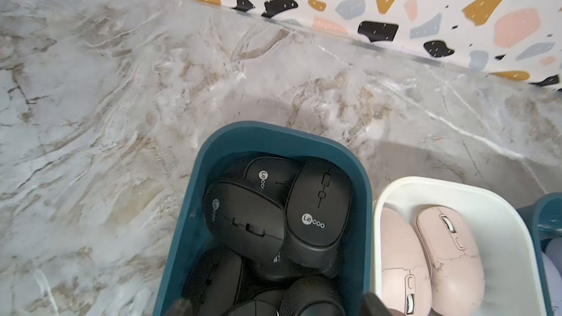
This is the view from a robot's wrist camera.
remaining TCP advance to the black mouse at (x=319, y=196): 149 millimeters.
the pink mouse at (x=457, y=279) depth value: 270 millimeters.
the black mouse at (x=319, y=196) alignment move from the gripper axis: Right 46 millimeters, then down 58 millimeters.
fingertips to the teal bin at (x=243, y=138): 190 millimeters.
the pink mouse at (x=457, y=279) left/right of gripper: Right.
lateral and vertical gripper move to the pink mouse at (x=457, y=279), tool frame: Right 186 millimeters, then down 135 millimeters.
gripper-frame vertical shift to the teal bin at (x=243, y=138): Down 20 millimeters.
